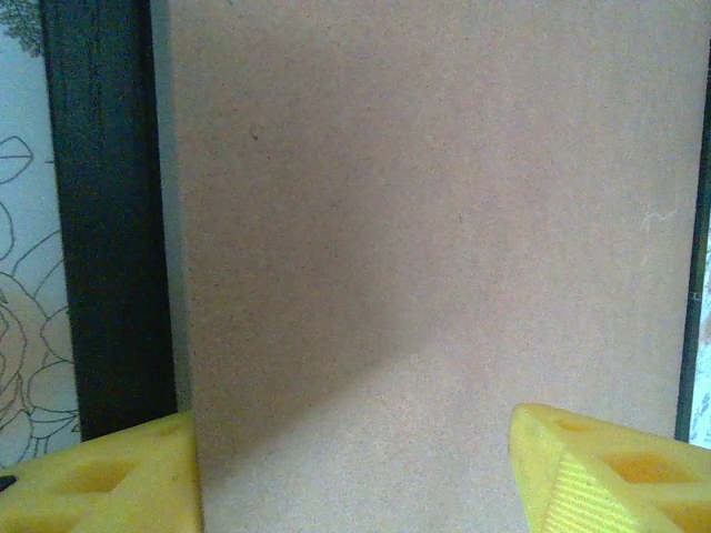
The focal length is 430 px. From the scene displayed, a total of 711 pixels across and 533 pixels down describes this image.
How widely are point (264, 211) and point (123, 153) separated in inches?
1.33

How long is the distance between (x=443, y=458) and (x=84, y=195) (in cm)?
14.7

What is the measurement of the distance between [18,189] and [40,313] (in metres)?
0.025

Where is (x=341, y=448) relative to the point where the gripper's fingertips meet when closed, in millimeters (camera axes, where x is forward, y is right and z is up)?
(40, -7, -22)

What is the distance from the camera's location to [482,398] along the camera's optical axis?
0.176 meters

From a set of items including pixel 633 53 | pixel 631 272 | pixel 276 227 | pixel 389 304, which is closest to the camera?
pixel 276 227

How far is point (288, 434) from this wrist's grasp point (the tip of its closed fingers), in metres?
0.036

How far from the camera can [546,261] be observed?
19.5 centimetres

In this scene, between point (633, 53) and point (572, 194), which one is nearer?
point (572, 194)

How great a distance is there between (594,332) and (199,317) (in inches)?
8.28

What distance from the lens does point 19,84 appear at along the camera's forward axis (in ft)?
0.265

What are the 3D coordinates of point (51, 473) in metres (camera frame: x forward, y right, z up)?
(0.065, -0.047, -0.032)

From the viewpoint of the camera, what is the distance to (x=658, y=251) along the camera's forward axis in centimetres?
27.2

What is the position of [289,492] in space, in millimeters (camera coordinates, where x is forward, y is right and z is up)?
(122, -20, -64)

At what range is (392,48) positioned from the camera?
0.433 feet

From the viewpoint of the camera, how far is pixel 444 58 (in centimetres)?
14.6

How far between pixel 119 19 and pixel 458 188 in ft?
0.365

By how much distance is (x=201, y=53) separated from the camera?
0.098 metres

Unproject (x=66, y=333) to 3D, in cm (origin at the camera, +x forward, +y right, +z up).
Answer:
(8.9, -6.1, -1.4)

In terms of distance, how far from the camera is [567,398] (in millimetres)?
218

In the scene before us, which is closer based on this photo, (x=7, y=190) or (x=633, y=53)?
(x=7, y=190)

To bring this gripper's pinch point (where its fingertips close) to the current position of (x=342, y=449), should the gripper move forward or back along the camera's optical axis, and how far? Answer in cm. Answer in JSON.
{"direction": "forward", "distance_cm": 4.0}

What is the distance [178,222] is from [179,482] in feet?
0.179

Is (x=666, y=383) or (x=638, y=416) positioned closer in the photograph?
(x=638, y=416)

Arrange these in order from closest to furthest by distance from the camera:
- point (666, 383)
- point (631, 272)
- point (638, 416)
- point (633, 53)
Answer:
point (633, 53)
point (631, 272)
point (638, 416)
point (666, 383)

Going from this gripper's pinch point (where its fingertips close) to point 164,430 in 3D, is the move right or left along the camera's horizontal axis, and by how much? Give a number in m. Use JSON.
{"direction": "left", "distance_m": 0.038}

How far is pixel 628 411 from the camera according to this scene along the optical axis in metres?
0.267
